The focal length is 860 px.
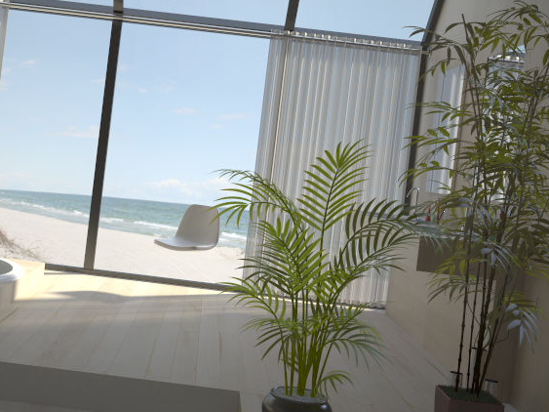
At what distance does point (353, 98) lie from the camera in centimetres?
683

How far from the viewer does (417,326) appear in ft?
19.1

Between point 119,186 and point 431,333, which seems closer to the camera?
point 431,333

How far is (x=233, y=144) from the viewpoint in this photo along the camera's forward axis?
1711cm

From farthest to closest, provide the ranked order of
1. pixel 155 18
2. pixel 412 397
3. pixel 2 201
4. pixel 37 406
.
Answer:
pixel 2 201
pixel 155 18
pixel 412 397
pixel 37 406

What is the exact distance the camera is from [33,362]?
3947 mm

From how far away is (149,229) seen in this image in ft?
56.1

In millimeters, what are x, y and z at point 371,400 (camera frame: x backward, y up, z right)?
(-4138, -902, 443)

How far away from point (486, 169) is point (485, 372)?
75cm

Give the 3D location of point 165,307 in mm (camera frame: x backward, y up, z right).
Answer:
(-5852, -683, -742)

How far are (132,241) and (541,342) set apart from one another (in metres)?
13.5

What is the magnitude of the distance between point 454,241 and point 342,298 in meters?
3.70

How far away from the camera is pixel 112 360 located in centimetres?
419

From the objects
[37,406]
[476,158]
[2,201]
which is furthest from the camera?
[2,201]

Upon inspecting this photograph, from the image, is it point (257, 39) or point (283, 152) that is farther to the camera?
point (257, 39)

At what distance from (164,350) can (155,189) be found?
41.5ft

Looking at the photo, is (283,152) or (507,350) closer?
(507,350)

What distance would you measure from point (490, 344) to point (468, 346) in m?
1.47

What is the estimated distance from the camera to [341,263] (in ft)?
10.8

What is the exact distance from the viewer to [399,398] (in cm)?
425

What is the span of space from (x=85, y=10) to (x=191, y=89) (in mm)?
10318

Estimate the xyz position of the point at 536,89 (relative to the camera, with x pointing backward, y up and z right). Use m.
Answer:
(-3.11, 0.41, 0.92)

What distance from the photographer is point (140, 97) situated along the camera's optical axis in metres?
16.9
